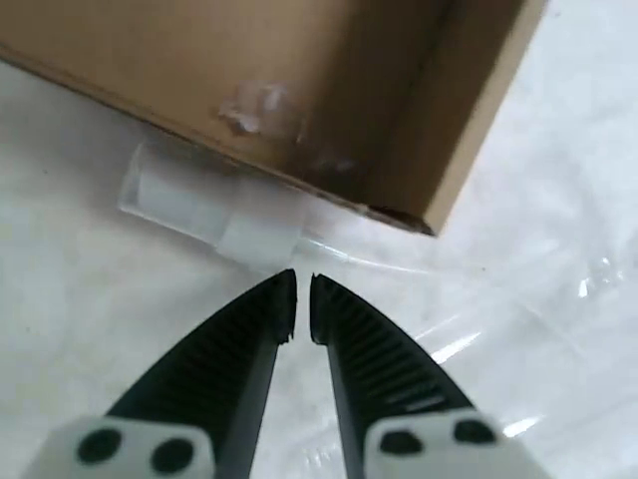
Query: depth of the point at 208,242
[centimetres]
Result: 12.4 centimetres
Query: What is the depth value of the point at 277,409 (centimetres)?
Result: 13.9 centimetres
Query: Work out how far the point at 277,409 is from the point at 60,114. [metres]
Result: 0.106 metres
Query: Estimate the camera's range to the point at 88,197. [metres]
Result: 0.127 metres
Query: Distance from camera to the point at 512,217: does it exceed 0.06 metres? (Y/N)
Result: Y
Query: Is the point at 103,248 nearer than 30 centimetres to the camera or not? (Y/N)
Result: Y
